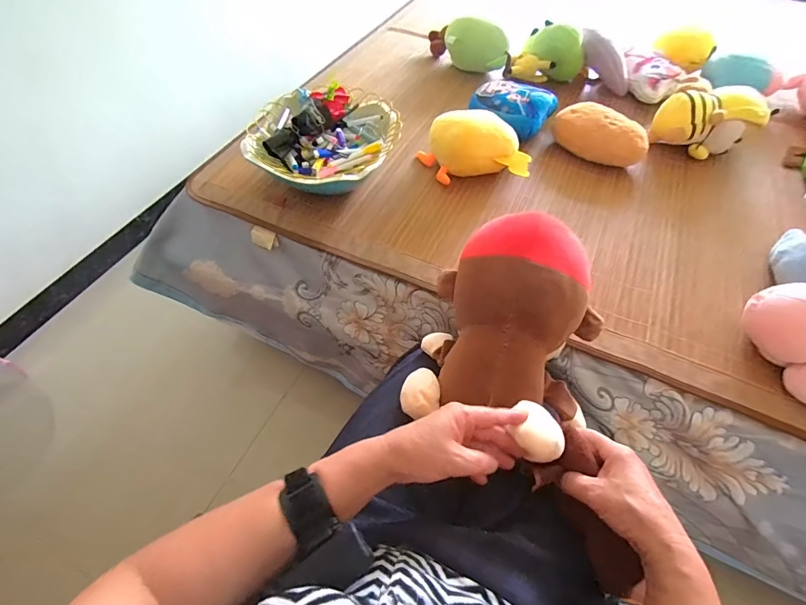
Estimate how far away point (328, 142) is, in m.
0.696
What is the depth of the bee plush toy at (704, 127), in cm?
84.6
